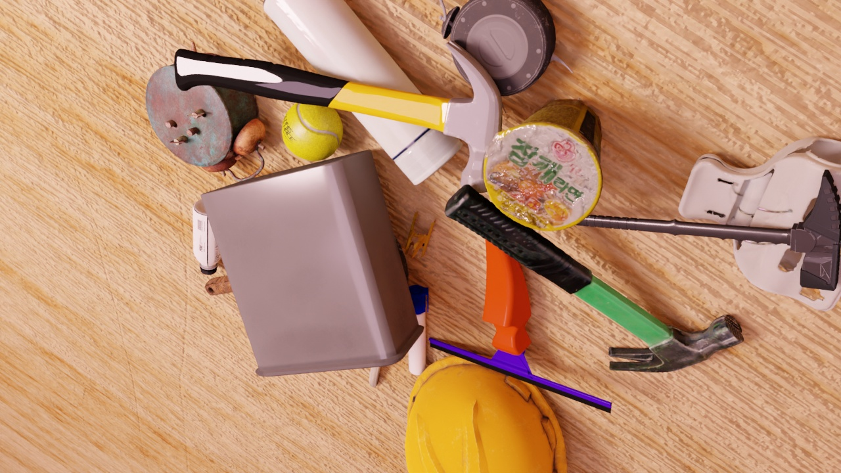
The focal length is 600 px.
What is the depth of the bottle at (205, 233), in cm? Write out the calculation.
Edge pixels: (194, 203), (213, 273)
Real span ≈ 10.0 cm
Span in the image = √((213 − 194)² + (273 − 203)²) = 73 px
Distance from the camera = focal length × real span ÷ span in the image = 600 × 10.0 ÷ 73 = 82.2 cm
